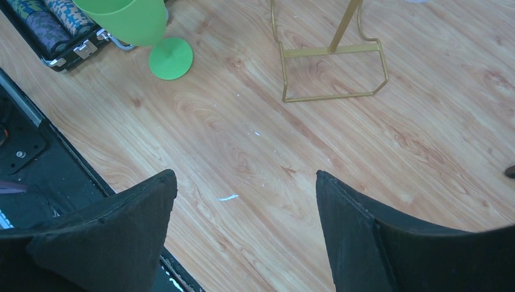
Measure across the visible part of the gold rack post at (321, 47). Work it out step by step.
Physical size ≈ 14.9 cm
Opposite edges: (280, 51), (380, 43)
Size in pixels = √((380 - 280)² + (51 - 43)²) = 100 px
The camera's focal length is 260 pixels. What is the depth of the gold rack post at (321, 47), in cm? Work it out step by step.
Distance = focal length × physical size / size in pixels = 260 × 14.9 / 100 = 38.7 cm
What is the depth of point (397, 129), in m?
0.406
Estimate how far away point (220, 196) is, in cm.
38.4
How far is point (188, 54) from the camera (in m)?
0.426
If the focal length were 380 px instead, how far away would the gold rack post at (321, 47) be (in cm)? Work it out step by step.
Distance = focal length × physical size / size in pixels = 380 × 14.9 / 100 = 56.6 cm
